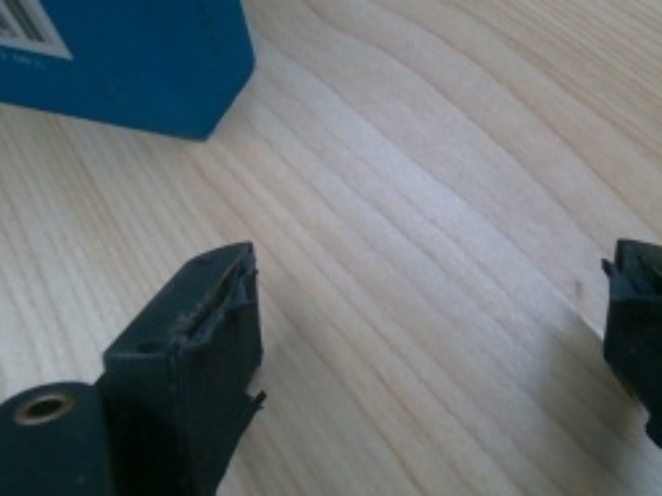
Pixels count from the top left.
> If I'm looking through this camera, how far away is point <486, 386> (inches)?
4.0 in
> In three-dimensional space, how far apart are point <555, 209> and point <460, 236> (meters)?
0.022 m
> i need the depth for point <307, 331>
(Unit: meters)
0.110 m
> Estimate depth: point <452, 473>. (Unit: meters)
0.095 m
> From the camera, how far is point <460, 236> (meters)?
0.117 m
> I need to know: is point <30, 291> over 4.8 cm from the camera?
Yes
